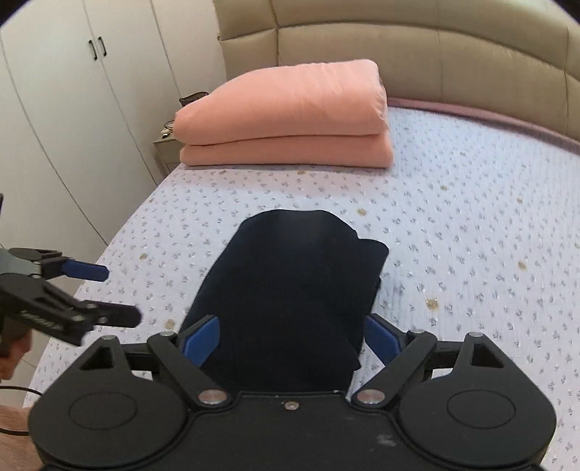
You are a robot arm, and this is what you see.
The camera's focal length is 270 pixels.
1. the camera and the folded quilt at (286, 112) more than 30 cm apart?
yes
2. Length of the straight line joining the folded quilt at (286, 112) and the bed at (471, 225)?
48.6 cm
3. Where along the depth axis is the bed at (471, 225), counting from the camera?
46.1 cm
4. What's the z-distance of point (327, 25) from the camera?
79.3 cm
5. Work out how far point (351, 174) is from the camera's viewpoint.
59.9 cm
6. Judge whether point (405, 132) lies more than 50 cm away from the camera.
yes
